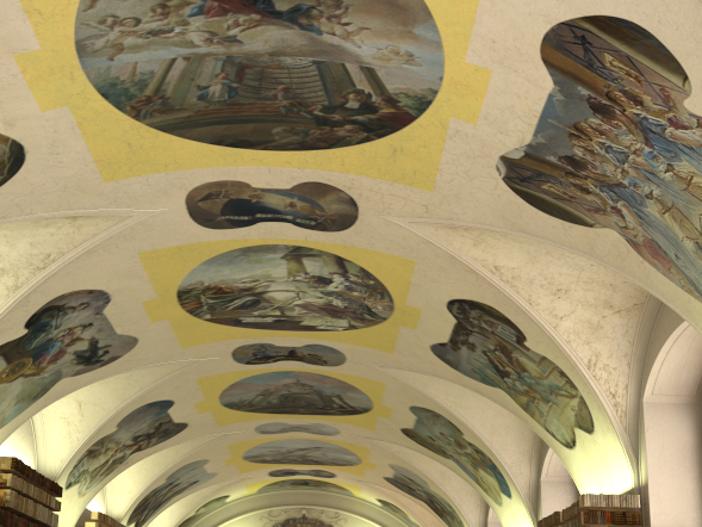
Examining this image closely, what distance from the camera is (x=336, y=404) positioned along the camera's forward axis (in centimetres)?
2648

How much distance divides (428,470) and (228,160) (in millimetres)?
18714

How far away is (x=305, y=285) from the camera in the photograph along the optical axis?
18135mm

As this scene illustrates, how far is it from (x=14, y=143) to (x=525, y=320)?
7.97 meters

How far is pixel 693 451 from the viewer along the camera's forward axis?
51.7 feet

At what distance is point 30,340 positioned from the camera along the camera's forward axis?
17.2 meters

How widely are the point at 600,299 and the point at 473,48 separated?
20.3 feet

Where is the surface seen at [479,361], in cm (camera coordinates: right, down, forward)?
(233, 178, 1909)

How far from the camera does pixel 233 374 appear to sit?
2367 centimetres

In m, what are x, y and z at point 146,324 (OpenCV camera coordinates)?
(-3.71, 1.12, 19.08)

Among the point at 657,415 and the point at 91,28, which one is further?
the point at 657,415

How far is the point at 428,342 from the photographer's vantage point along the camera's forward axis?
64.1ft

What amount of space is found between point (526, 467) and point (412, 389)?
3.20 m

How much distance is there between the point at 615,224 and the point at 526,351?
5.41 m

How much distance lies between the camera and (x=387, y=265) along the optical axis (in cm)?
1658

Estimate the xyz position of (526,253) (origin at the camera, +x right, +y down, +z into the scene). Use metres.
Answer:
(2.47, -0.14, 14.95)

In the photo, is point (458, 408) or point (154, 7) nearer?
point (154, 7)

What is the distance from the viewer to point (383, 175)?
537 inches

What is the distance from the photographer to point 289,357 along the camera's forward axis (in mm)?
22575

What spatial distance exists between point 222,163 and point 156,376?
9.82 meters

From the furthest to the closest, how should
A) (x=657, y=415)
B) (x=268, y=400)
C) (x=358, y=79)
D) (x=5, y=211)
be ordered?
(x=268, y=400)
(x=657, y=415)
(x=5, y=211)
(x=358, y=79)

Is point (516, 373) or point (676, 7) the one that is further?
point (516, 373)

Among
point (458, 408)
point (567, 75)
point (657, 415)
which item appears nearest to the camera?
point (567, 75)
